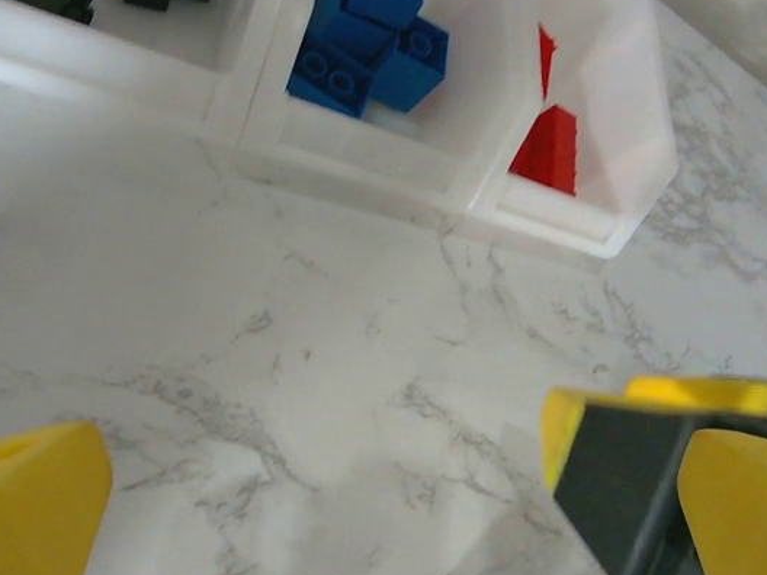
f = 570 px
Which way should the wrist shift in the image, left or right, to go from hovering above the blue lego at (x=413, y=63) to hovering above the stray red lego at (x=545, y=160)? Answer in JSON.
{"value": "right"}
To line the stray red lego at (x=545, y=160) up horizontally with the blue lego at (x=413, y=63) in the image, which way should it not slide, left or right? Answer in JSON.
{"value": "right"}
